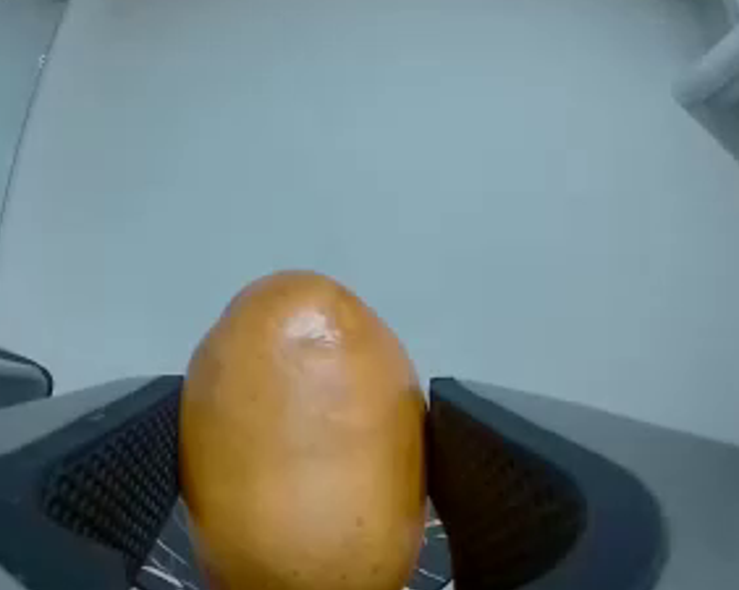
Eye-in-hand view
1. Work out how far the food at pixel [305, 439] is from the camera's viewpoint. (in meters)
0.077 m
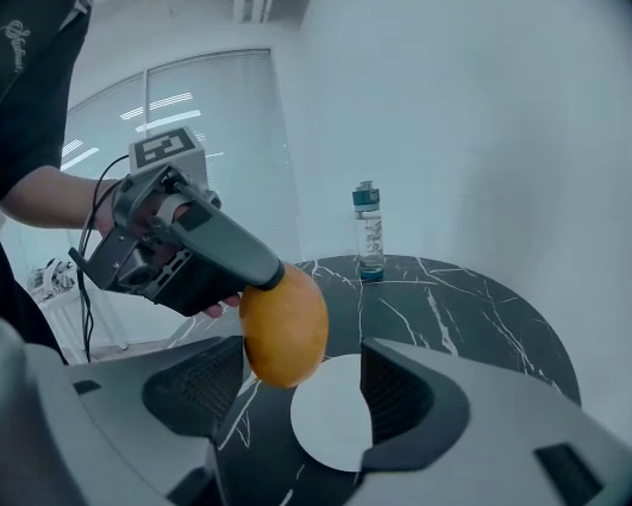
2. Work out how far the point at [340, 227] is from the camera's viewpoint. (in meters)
1.128 m
